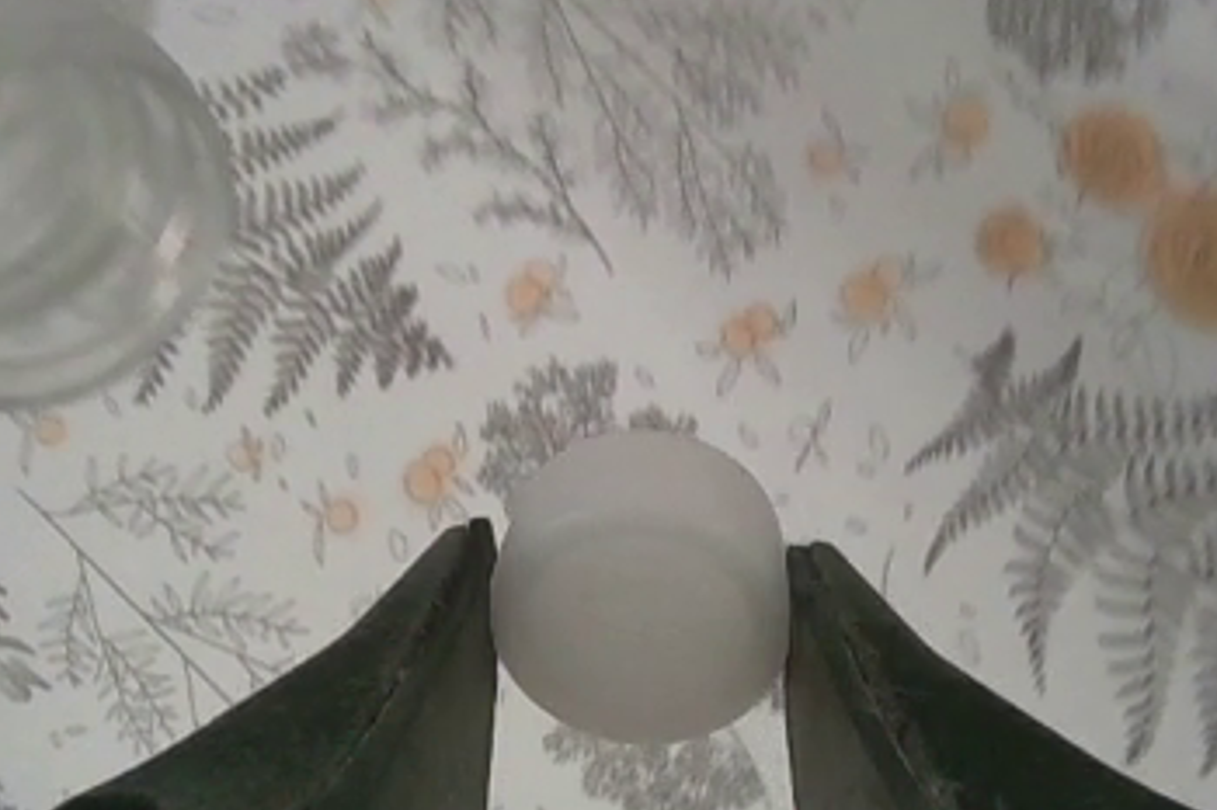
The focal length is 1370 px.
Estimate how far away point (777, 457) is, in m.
0.378
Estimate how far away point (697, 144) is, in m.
0.396
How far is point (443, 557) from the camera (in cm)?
13.4
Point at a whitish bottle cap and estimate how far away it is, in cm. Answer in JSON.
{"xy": [645, 578], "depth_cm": 14.2}
